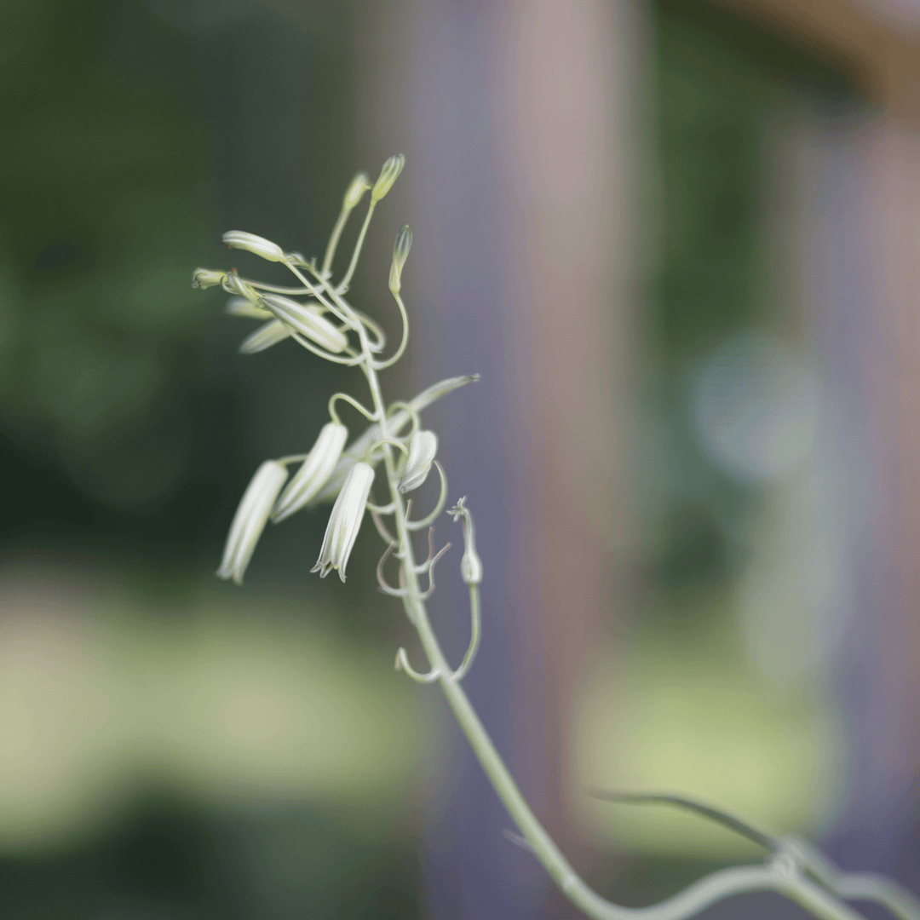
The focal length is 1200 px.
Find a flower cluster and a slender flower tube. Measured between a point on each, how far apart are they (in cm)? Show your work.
Flower cluster: at (332, 343), depth ≈ 15.1 cm
Slender flower tube: at (345, 520), depth ≈ 14.9 cm
Offset in the image plane ≈ 2.2 cm
Depth offset = 15.1 − 14.9 = 0.2 cm
Straight-line distance = √(offset in the image plane² + depth offset²) = √(2.2² + 0.2²) = 2.2 cm
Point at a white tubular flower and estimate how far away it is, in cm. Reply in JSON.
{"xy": [251, 519], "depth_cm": 16.6}
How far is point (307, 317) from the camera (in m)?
0.14
